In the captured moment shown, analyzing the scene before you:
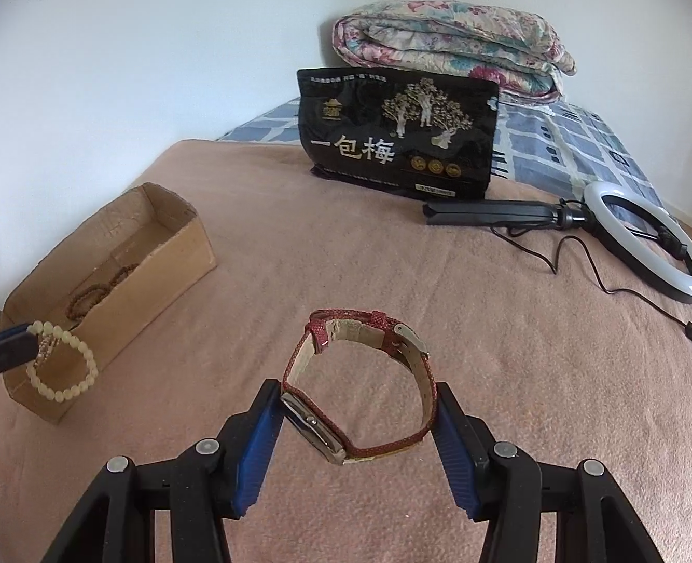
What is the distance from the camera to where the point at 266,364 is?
230mm

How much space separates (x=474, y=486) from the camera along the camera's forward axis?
0.208 feet

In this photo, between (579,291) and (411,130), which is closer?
(579,291)

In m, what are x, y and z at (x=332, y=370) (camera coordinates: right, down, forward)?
(-0.010, 0.064, 0.224)

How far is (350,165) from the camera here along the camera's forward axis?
0.380 meters

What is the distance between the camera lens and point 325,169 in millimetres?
415

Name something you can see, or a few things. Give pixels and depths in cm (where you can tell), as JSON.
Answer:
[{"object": "pale green bead bracelet", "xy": [62, 363]}, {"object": "black snack bag", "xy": [399, 136], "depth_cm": 32.8}, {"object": "ring light", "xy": [651, 245]}, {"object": "red-strapped wristwatch", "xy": [365, 383], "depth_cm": 21.5}]

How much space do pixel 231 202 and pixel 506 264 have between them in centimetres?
33.8

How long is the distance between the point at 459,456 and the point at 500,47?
1018 mm

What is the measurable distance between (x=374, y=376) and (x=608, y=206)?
18.41 inches

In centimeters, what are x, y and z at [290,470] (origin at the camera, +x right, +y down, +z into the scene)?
(-3.6, 11.8, 17.4)

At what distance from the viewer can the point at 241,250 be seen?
325 mm

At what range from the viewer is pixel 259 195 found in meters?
0.400

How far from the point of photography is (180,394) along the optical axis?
8.41 inches

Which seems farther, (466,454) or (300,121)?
(300,121)

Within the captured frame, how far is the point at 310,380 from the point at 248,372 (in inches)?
1.90

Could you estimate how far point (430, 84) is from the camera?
0.272 metres
